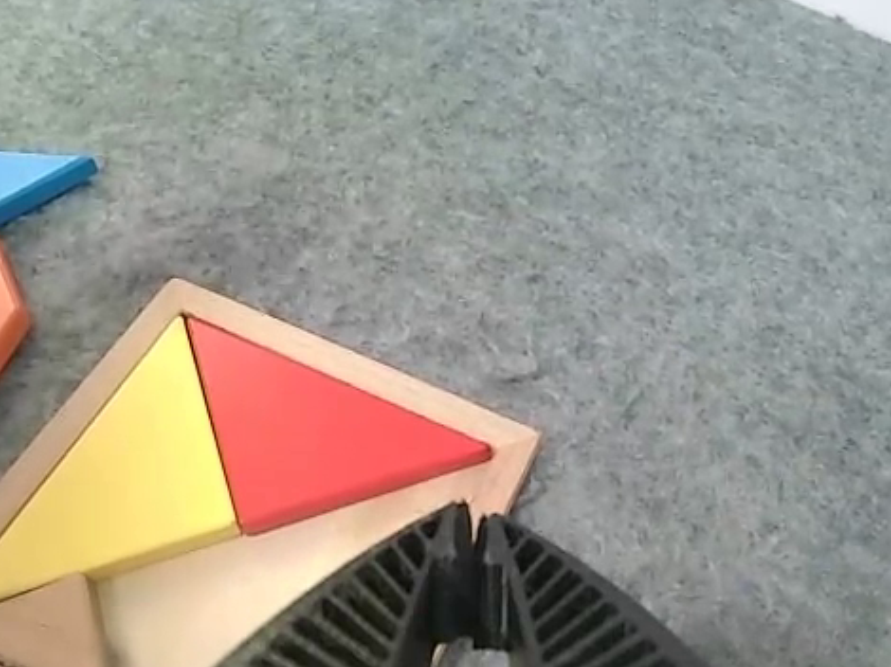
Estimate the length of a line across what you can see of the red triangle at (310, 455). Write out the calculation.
True size ≈ 4.4 cm
Edge pixels: (280, 526), (342, 381)
Size in the image = sqrt((342 - 280)^2 + (526 - 381)^2) = 158 px
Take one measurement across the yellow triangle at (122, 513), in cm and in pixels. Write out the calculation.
True size ≈ 4.0 cm
Edge pixels: (59, 462), (174, 555)
Size in the image = sqrt((174 - 59)^2 + (555 - 462)^2) = 148 px
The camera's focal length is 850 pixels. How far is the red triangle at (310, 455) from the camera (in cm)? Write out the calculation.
Depth = focal length * true size / size in the image = 850 * 4.4 / 158 = 23.7 cm
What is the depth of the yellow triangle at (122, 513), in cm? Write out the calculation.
Depth = focal length * true size / size in the image = 850 * 4.0 / 148 = 23.0 cm
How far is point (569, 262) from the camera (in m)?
0.286
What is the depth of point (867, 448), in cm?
26.4
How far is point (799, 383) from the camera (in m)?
0.273
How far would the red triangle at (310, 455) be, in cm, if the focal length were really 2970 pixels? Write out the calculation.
Depth = focal length * true size / size in the image = 2970 * 4.4 / 158 = 82.7 cm
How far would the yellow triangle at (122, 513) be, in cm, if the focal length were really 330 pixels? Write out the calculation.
Depth = focal length * true size / size in the image = 330 * 4.0 / 148 = 8.9 cm
